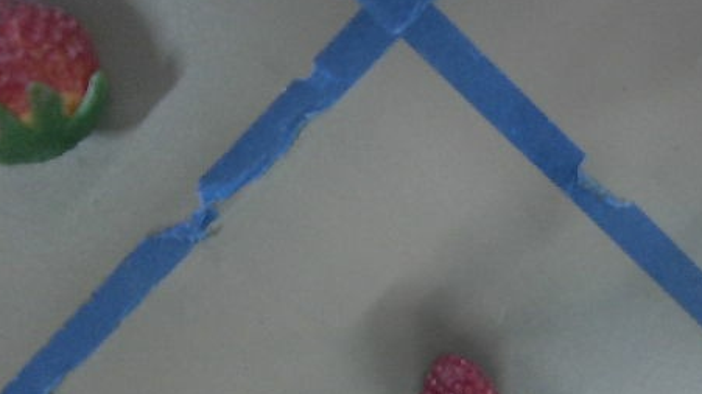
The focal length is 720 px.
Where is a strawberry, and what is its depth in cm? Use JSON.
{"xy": [28, 83], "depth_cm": 12.9}
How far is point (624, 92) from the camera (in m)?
0.159
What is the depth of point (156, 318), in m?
0.175
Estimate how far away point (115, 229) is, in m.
0.166
